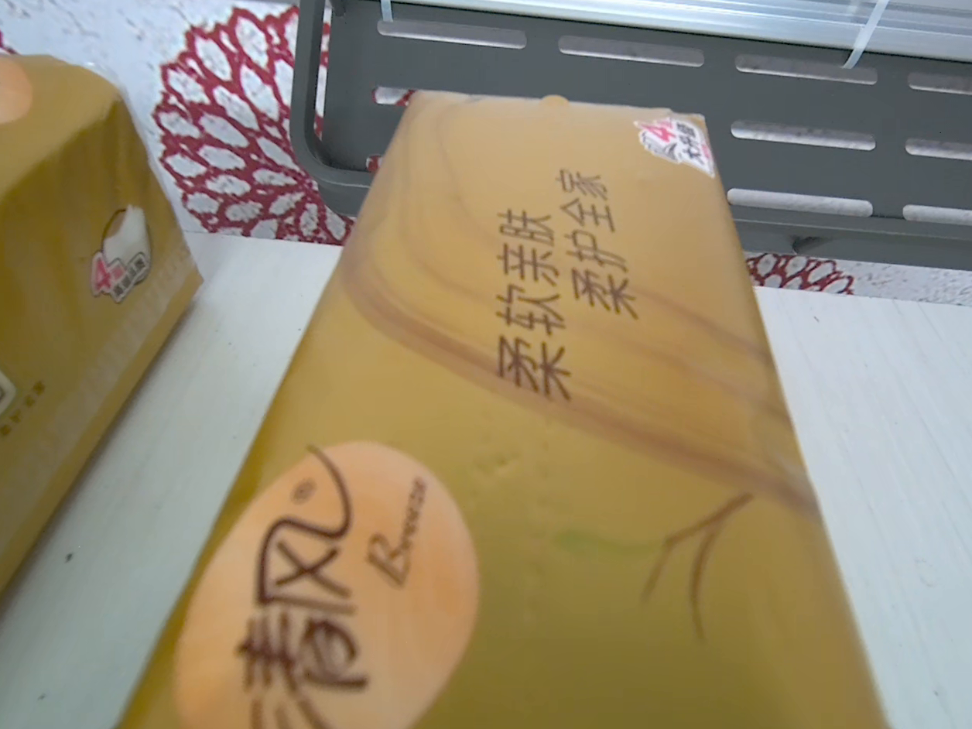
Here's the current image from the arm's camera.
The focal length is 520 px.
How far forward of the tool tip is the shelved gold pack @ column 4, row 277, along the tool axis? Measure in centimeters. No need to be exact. 5 centimeters or so.
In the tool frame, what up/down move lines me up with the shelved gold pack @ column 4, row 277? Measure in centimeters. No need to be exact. It's 5 centimeters up in the gripper's frame.
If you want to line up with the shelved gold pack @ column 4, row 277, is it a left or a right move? Left.
